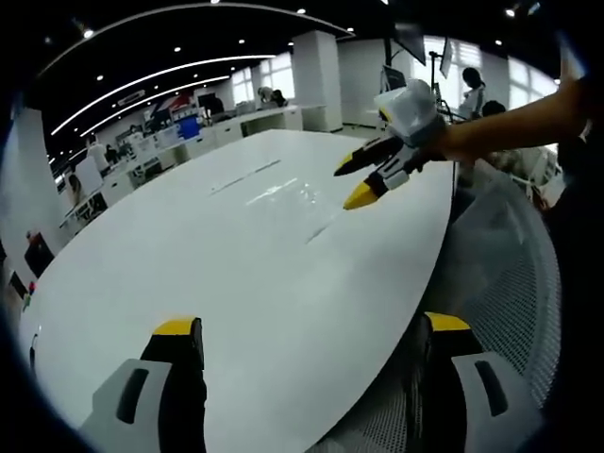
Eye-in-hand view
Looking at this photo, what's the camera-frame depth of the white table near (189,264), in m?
Around 0.322 m.

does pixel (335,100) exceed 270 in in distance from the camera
No.

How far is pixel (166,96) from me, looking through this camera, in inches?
Roughly 163.4 in from the viewpoint.

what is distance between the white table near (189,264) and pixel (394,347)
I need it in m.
That's roughly 0.356 m.

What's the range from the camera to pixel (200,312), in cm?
Somewhere near 24.4 cm.

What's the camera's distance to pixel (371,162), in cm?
Roughly 29.0 cm.

